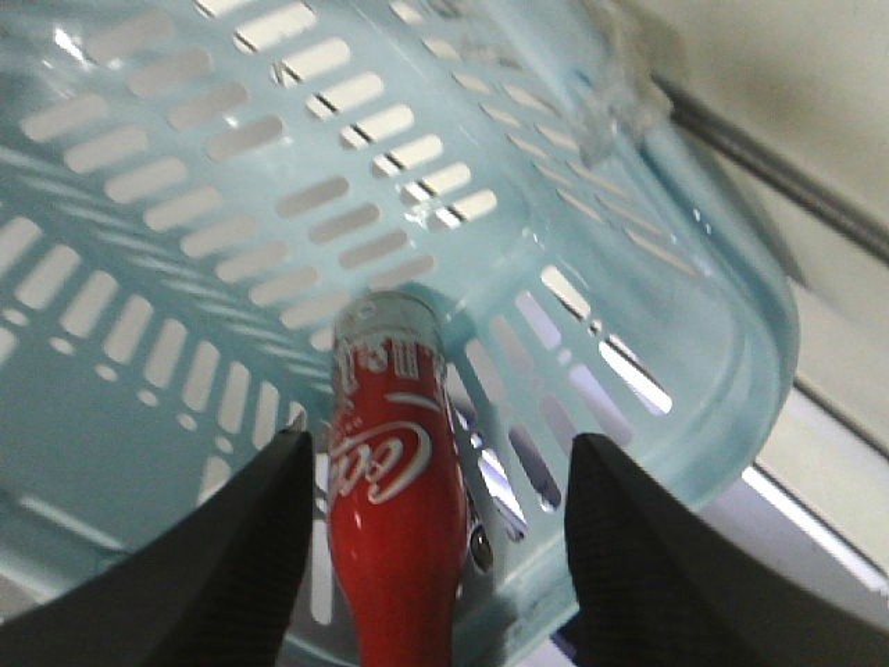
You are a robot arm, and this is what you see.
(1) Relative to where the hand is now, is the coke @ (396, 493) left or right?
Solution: That's left.
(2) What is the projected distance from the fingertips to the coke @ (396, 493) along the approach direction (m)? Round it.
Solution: Something like 0.10 m.
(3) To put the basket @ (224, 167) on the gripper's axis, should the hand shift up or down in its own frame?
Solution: You'd move up.
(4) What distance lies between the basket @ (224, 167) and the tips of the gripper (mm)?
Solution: About 231 mm.
